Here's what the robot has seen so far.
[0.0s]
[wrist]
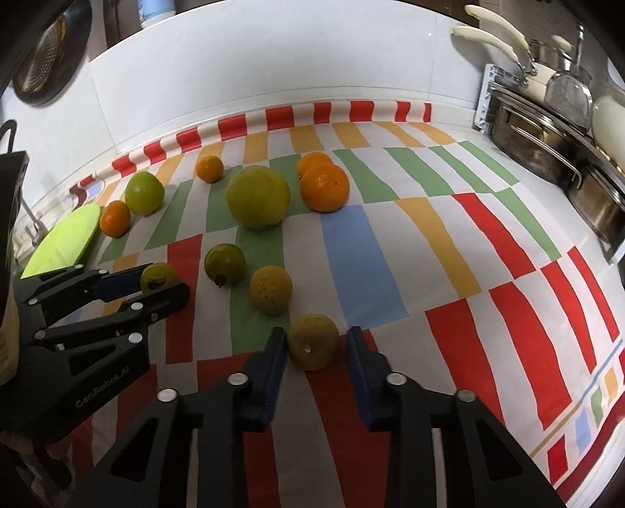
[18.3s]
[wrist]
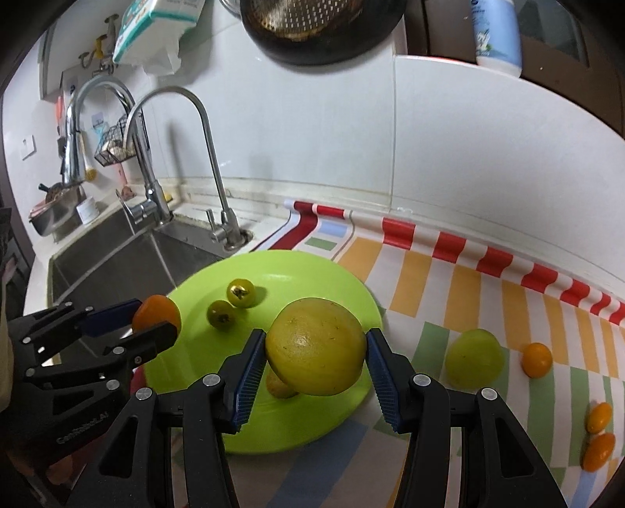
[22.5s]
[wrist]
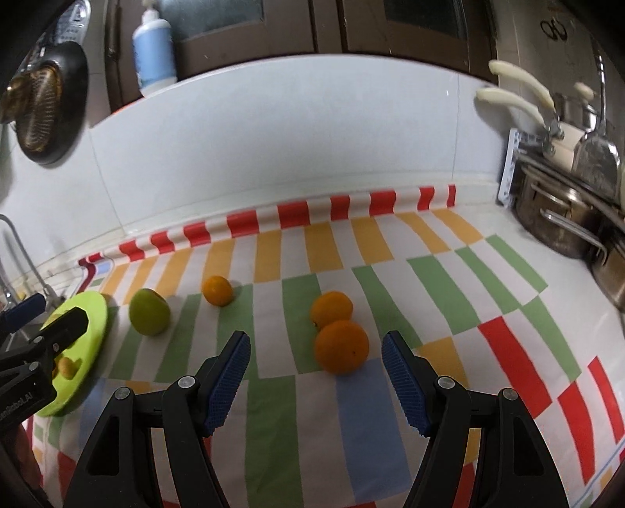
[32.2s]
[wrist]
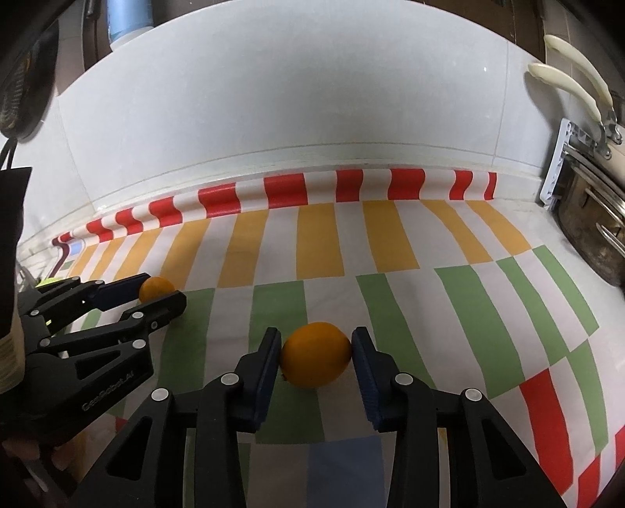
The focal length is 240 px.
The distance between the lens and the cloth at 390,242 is twenty-one centimetres.
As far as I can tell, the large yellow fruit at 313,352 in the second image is ten centimetres from the camera.
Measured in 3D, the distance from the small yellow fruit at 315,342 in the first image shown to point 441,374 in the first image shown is eight centimetres.
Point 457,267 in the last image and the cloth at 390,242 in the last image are seven centimetres apart.
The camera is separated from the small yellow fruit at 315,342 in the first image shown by eleven centimetres.
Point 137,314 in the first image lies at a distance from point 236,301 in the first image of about seven centimetres.
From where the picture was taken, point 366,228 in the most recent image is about twenty-three centimetres away.
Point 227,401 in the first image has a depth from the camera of six centimetres.
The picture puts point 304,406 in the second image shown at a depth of fifteen centimetres.
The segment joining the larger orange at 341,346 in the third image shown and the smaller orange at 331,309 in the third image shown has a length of four centimetres.
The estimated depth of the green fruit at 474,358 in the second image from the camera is fourteen centimetres.
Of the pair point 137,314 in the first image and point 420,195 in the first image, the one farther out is point 420,195 in the first image.
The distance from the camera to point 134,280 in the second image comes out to thirty-four centimetres.
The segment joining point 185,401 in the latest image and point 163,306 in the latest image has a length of nine centimetres.
